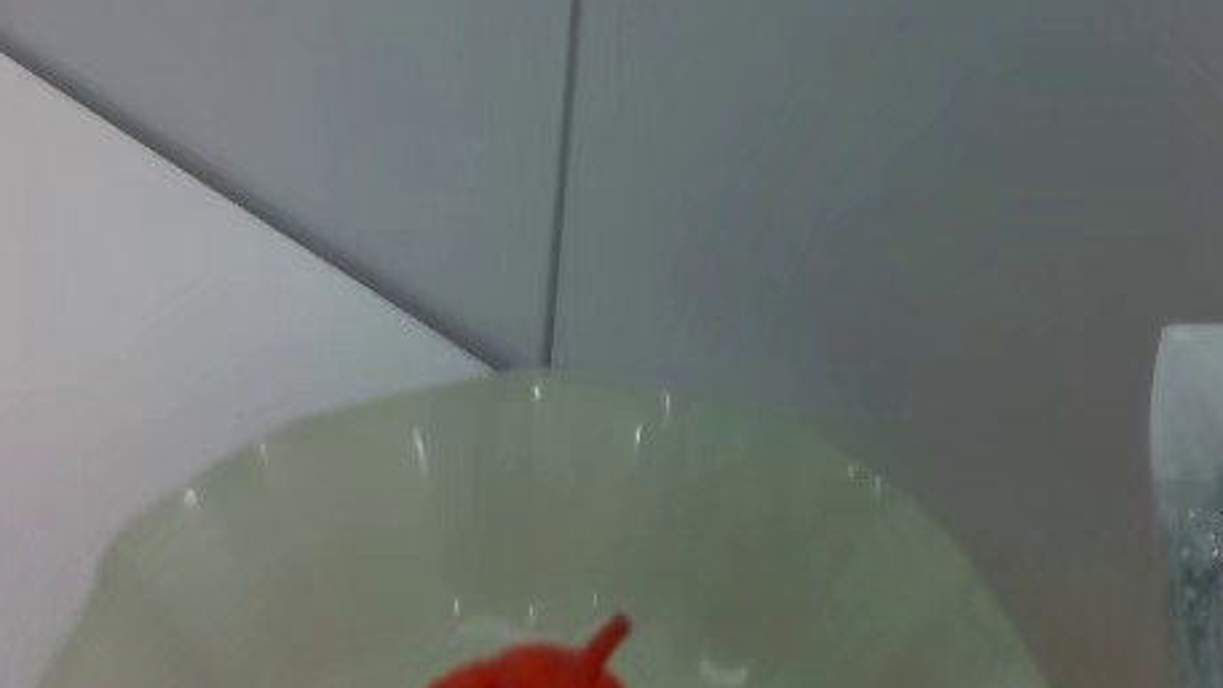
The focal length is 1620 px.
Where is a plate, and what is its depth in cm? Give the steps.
Location: (215, 576)
Opposite edges: (95, 579), (978, 579)
Size in the image = 978 - 95 = 883 px
Actual size ≈ 20.8 cm
Distance = focal length * actual size / size in the image = 1620 * 20.8 / 883 = 38.2 cm
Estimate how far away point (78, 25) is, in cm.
69.0
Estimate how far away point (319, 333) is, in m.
0.57
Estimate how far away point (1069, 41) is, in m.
0.40
